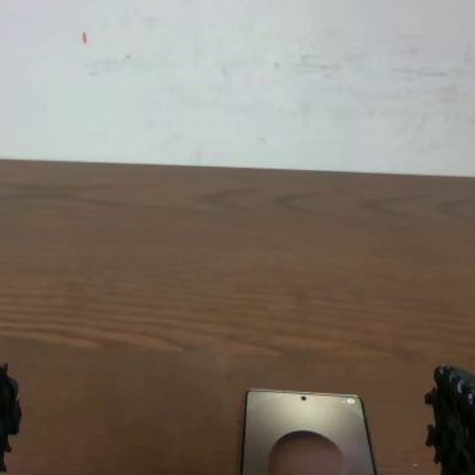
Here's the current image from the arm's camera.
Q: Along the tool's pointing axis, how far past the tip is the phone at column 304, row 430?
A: 11.1 cm
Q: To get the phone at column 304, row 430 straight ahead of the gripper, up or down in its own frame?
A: Down
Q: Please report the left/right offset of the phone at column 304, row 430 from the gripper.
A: Right: 4.4 cm
